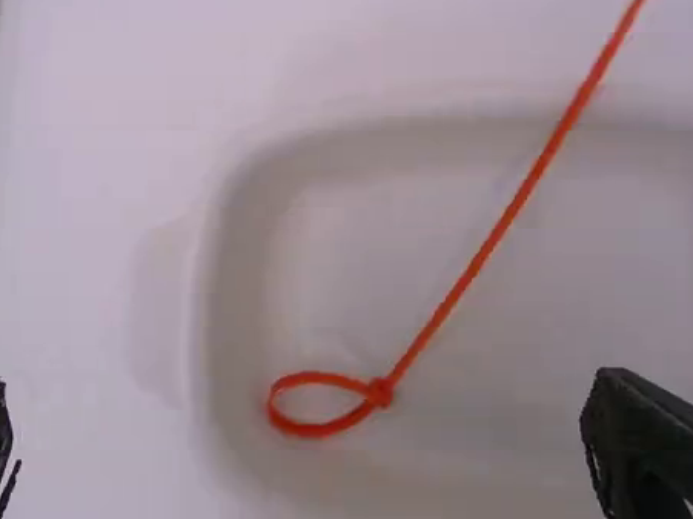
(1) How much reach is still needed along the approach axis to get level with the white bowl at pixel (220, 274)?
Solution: approximately 0.108m
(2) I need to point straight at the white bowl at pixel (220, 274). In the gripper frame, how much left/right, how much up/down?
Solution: 0.028m left and 0.048m down
